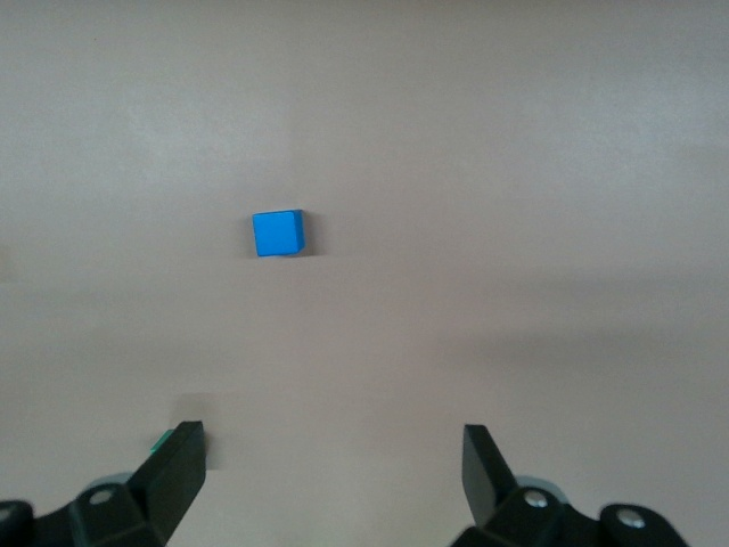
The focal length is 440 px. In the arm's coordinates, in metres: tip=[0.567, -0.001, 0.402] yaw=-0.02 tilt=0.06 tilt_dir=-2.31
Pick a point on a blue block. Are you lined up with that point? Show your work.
Blue block: at (279, 228)
Going straight down, the gripper lands at: (368, 270)
Error right in the picture ≈ -0.099 m
Error up in the picture ≈ 0.058 m
Picture right, in the arm's axes = (cos(yaw), sin(yaw)) = (cos(-0.02), sin(-0.02)) = (1.000, -0.020)
Picture up, in the arm's axes = (-sin(yaw), cos(yaw)) = (0.020, 1.000)
Move = error right · picture right + error up · picture up = -0.099 · (1.000, -0.020) + 0.058 · (0.020, 1.000) = (-0.098, 0.060) m
New position = tip + move = (0.567, -0.001) + (-0.098, 0.060) = (0.469, 0.059) m
Length of the move = √((-0.098)² + 0.060²) = 0.115 m
Lined up (within 0.02 m)? 0.115 ≥ 0.02, so no
